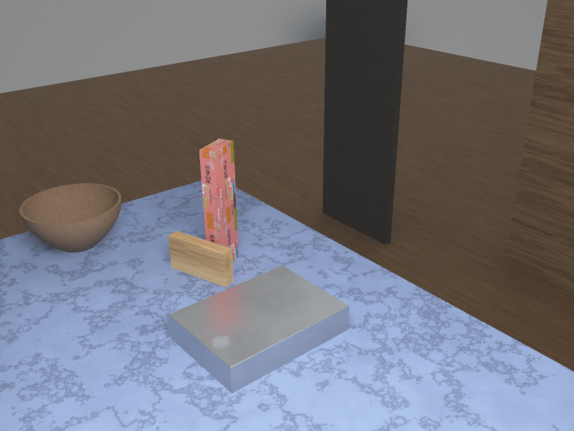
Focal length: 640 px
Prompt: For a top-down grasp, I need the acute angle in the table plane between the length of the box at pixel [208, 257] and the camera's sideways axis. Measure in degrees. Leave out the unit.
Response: 33

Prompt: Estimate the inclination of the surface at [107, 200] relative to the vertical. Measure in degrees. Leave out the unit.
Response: 22

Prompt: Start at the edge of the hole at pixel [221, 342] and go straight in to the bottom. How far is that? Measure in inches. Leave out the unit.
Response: 0.5

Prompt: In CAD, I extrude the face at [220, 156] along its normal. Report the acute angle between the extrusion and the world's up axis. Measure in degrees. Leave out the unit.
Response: 90

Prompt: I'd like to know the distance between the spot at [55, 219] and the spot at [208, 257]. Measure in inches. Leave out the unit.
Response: 12.3

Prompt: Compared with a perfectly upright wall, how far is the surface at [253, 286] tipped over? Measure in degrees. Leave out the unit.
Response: 90

